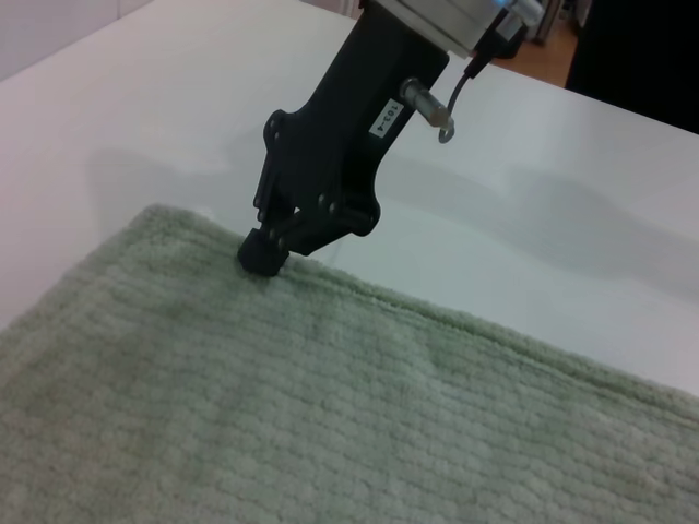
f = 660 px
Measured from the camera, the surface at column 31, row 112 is 441 millimetres away.
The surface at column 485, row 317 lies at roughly 375 millimetres from the camera.
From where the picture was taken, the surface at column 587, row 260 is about 440 millimetres away.
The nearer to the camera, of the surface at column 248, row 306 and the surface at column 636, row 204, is the surface at column 248, row 306.
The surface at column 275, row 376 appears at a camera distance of 306 millimetres.
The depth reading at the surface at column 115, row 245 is 345 millimetres.
